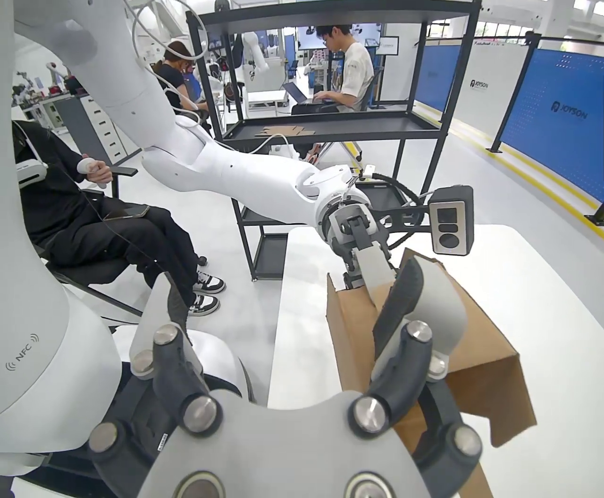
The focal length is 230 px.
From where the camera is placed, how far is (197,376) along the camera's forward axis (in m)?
0.07

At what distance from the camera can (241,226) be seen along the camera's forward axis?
994mm

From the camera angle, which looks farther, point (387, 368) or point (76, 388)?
point (76, 388)

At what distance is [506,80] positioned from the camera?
204.5cm

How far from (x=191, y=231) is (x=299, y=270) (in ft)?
4.03

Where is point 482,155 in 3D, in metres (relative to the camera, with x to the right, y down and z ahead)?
(2.077, -0.981, 2.285)

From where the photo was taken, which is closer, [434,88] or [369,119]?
[369,119]

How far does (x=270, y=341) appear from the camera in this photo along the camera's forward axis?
913 millimetres

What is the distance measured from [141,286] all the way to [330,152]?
2.14 meters

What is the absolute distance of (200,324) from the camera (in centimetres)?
99.6

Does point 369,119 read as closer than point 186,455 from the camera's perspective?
No

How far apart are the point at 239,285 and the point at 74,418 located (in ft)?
2.84

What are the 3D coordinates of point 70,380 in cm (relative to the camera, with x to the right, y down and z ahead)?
(-26.6, 16.3, 26.6)

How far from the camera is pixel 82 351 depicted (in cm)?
29.1

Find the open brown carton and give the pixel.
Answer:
[471, 339]

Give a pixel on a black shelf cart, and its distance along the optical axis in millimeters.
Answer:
(425, 127), 804 millimeters

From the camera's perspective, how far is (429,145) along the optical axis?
2558 mm

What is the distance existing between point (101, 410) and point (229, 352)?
1.126ft

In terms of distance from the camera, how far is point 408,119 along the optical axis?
929 mm
